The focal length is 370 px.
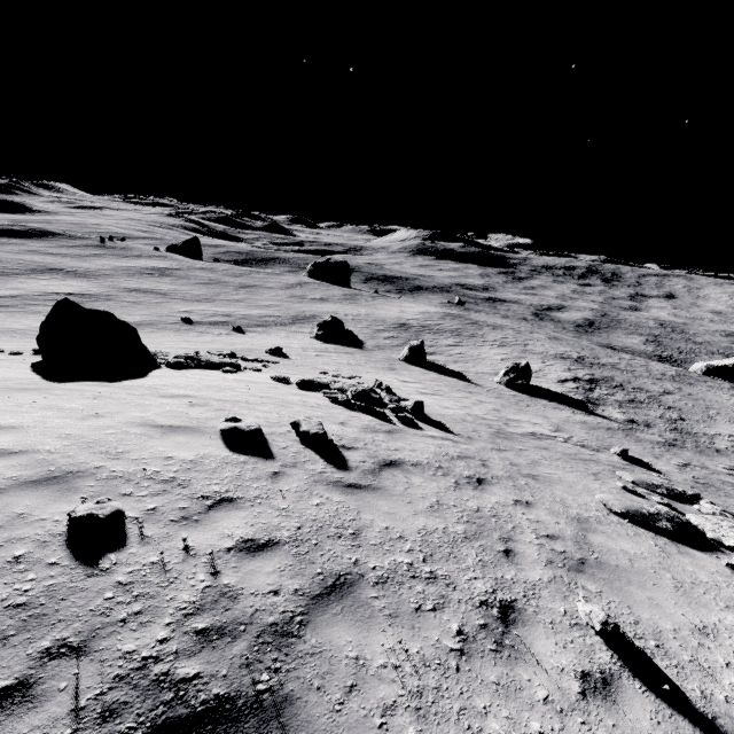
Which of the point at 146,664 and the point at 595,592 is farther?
the point at 595,592

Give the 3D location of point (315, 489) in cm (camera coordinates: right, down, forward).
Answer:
(-90, 214, 644)

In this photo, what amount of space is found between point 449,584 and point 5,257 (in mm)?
95906

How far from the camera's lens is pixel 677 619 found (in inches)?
207

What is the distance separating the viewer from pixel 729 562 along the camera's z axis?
23.6 feet

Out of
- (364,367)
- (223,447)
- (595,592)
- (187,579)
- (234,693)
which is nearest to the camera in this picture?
(234,693)

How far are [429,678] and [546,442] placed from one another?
14184 mm

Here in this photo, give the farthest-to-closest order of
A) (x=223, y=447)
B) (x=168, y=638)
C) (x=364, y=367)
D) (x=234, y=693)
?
(x=364, y=367) > (x=223, y=447) > (x=168, y=638) > (x=234, y=693)

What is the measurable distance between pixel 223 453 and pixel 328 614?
392cm

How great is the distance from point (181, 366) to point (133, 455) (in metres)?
10.7

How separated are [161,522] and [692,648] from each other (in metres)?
7.06

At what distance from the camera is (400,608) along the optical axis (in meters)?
4.28

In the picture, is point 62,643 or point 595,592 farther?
point 595,592

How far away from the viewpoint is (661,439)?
22438 millimetres

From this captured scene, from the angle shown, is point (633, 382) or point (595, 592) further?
point (633, 382)

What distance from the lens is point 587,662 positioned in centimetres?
419

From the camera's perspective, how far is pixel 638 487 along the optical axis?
39.3 ft

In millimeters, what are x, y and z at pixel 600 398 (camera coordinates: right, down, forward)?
(19197, 2594, 30188)

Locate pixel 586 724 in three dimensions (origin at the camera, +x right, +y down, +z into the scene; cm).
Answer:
(209, 340, 349)

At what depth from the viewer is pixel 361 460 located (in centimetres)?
821

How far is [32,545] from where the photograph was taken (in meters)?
3.87

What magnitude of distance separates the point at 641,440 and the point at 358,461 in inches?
827

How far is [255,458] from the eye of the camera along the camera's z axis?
23.2ft
